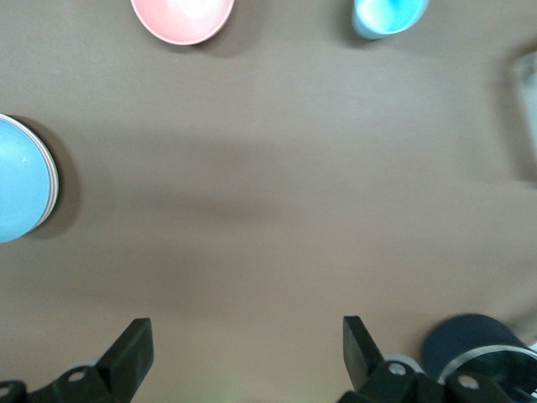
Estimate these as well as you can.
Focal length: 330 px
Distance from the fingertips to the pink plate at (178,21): 43.7 cm.
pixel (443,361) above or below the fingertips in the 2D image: Below.
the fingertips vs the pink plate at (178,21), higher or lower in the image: Lower.
